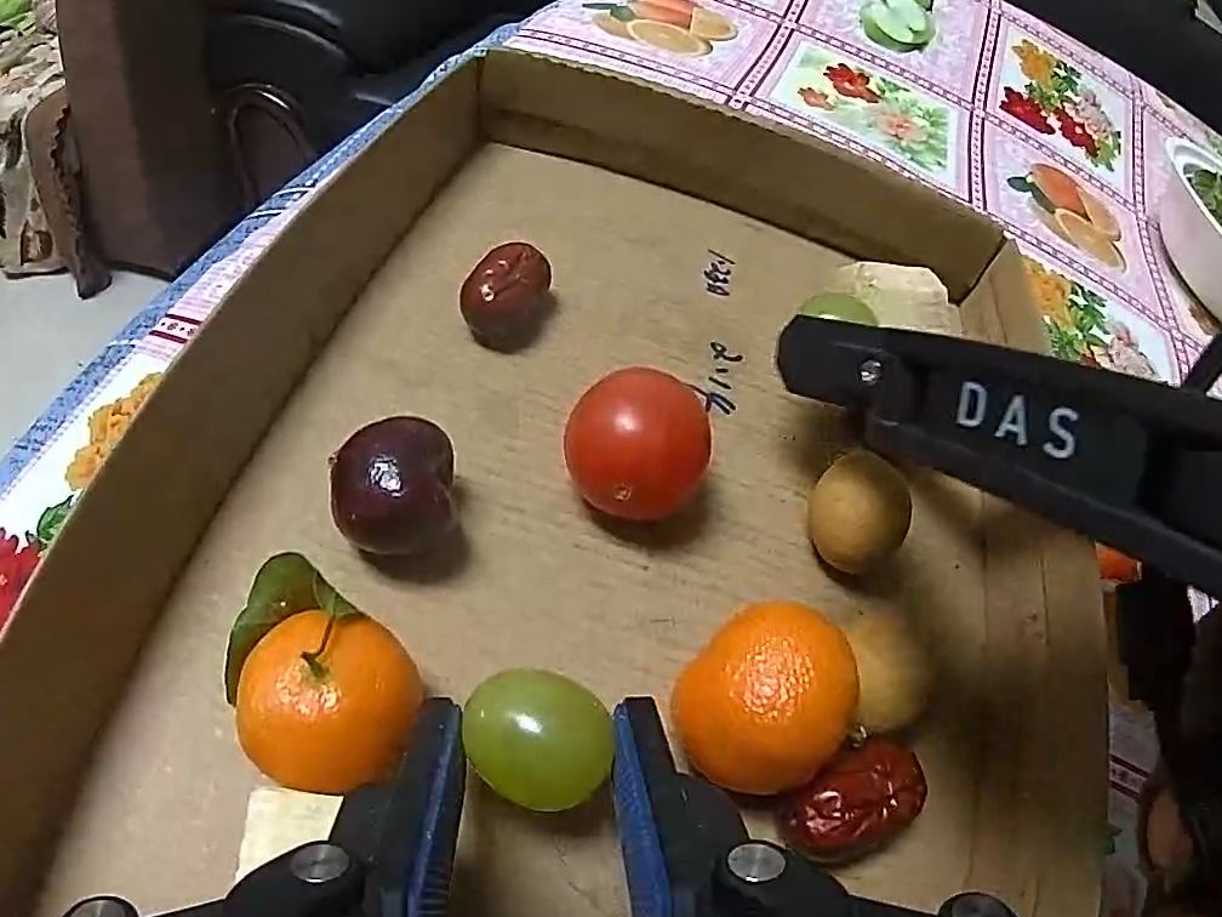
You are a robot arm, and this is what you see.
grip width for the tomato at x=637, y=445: 0.032 m
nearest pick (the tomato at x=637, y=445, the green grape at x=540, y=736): the green grape
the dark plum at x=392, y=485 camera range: 0.145 m
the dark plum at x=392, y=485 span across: 0.025 m
